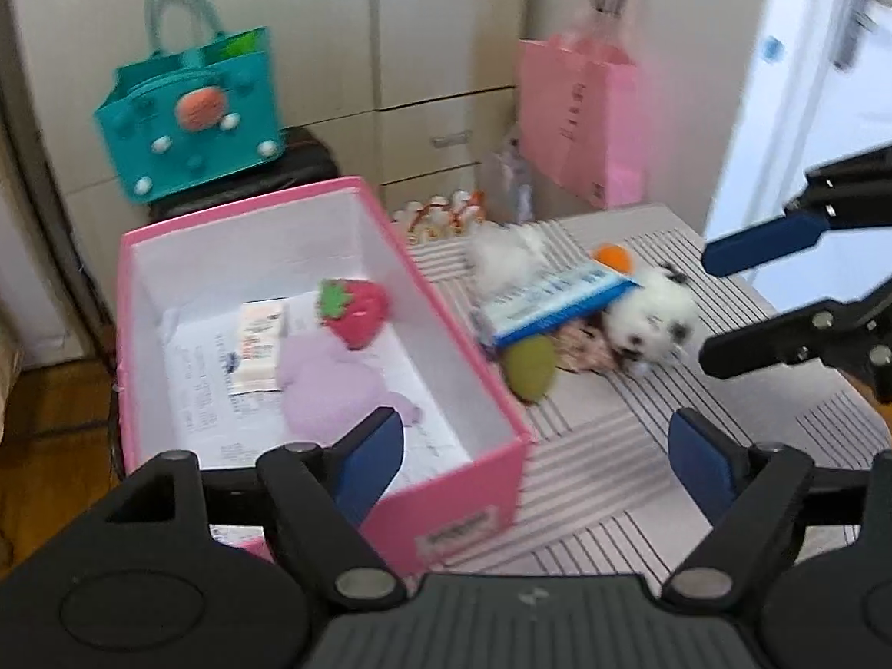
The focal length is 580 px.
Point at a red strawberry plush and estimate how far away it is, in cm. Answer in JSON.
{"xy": [358, 309], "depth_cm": 43.9}
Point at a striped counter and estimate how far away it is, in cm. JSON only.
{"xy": [623, 448], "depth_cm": 40.7}
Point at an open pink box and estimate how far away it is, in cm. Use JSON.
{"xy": [446, 494], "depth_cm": 26.4}
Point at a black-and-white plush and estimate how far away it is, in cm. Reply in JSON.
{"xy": [654, 313], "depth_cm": 42.9}
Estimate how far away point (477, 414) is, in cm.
33.4
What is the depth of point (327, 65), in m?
1.03
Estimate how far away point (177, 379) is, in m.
0.40
